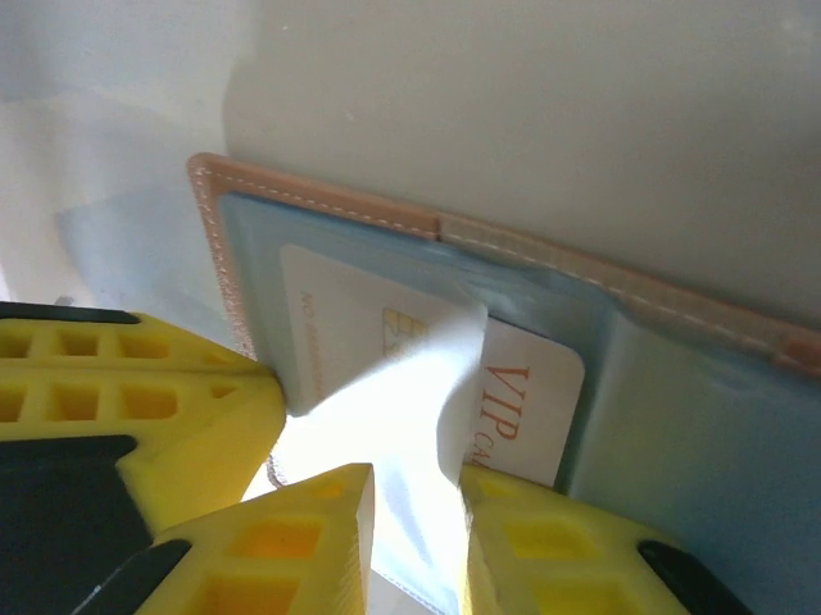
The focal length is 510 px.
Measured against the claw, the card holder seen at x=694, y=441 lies right.
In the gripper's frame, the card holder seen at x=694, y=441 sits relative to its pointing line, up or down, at 30 mm up.
